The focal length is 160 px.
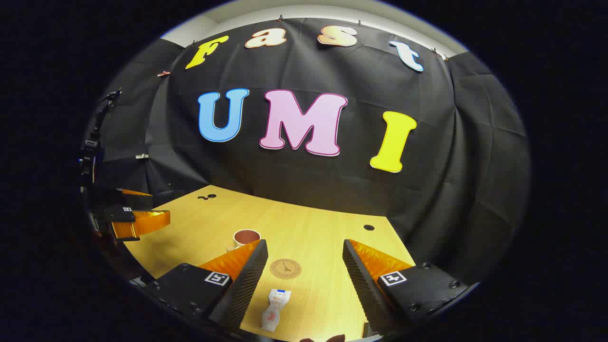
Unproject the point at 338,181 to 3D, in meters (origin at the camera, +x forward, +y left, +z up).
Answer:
(0.700, -0.161, -0.032)

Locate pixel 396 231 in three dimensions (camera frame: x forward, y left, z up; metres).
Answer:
(0.728, -0.546, -0.371)

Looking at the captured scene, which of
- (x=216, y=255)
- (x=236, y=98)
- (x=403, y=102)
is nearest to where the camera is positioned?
(x=216, y=255)

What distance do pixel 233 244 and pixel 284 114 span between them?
0.604 meters

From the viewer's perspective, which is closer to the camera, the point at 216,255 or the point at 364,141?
the point at 216,255

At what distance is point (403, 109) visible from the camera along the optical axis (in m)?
0.517

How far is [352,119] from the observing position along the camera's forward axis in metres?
0.586

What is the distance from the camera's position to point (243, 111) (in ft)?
2.007

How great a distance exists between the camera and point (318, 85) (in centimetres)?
54.3

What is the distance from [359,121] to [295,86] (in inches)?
12.73

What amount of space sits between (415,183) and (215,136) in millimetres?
1052

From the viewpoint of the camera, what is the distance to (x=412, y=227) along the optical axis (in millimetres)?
667

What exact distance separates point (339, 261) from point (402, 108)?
0.734 meters

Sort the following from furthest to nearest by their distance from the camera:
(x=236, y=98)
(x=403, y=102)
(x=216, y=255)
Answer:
(x=236, y=98) → (x=403, y=102) → (x=216, y=255)

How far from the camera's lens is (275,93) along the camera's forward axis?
56.7 centimetres

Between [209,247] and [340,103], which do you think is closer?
[209,247]

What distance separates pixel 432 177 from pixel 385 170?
294 millimetres

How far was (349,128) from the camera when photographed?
0.603m

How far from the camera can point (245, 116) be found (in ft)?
2.032

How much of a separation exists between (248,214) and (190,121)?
0.680m

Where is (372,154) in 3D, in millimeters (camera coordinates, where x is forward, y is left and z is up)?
(627, -306, 106)

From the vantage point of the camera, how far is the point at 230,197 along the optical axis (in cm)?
75.4

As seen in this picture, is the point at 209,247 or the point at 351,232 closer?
the point at 209,247
